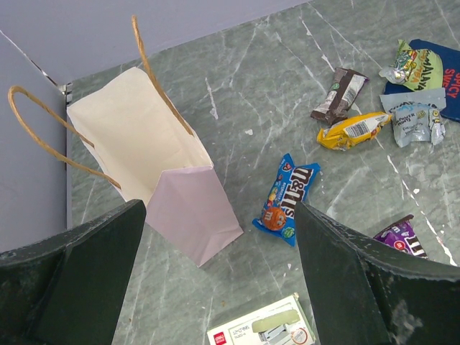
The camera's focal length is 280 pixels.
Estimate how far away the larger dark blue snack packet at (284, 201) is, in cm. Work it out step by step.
Real size ≈ 10.3 cm
Endpoints: (273, 234), (296, 166)
Size in pixels = sqrt((296 - 273)^2 + (234 - 166)^2) = 72 px
Depth = focal length * real size / size in pixels = 280 * 10.3 / 72 = 40.1 cm
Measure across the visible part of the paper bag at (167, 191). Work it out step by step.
Real size ≈ 25.5 cm
Endpoints: (109, 83), (205, 261)
Size in pixels = sqrt((205 - 109)^2 + (261 - 83)^2) = 202 px
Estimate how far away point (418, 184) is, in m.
0.390
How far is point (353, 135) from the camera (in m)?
0.401
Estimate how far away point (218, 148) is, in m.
0.471
